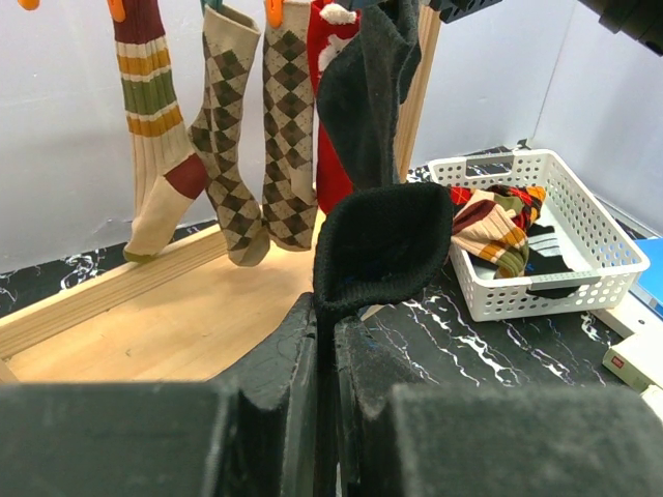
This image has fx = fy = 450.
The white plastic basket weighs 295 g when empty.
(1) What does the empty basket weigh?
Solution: The empty basket weighs 295 g.
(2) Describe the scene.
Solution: Several patterned socks hang from orange and green clips above a wooden board, while a dark gripper in the foreground holds a dark knitted item. A white plastic basket with more colorful socks sits to the right on a black marble-patterned surface. Pale walls stand behind.
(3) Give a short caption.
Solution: Gripper handling socks near a clipped sock line
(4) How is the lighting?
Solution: Bright and fairly even
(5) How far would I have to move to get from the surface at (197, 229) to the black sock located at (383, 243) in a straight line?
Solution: 0.618 metres.
